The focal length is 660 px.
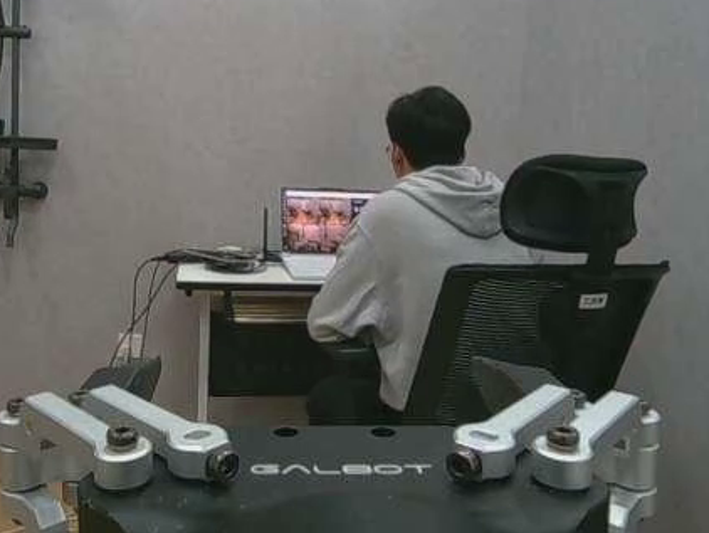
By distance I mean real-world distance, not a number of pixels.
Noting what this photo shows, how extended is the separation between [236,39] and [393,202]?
117.4 centimetres

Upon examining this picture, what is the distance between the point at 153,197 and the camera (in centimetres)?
227.2

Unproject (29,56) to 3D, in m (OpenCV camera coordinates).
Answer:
(-1.105, -0.715, 2.087)

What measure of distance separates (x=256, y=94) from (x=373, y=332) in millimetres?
1208

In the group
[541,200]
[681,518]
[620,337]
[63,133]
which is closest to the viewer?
[541,200]

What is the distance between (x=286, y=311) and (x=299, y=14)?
108.0 cm

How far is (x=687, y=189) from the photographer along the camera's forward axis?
1.703 m

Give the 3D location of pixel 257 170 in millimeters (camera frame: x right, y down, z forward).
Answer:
(-351, -348, 2342)

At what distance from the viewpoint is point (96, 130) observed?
2.184 m

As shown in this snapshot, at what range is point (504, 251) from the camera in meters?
1.454

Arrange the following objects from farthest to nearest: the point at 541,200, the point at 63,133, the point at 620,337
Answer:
the point at 63,133 → the point at 620,337 → the point at 541,200

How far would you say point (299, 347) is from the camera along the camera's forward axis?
2.275 metres

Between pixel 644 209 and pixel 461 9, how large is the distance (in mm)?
1039

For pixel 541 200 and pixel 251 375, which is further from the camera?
pixel 251 375

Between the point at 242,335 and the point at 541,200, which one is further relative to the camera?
the point at 242,335

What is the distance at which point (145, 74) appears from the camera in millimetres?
2188

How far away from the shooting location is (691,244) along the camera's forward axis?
1.693 meters

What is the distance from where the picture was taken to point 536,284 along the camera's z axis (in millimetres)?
1154

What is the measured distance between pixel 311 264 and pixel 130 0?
43.51 inches

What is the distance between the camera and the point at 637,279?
1.218 m

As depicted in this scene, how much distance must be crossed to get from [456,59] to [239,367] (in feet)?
4.482

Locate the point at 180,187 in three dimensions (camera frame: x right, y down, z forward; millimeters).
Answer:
(-621, -283, 2288)

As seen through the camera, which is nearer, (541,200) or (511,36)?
(541,200)
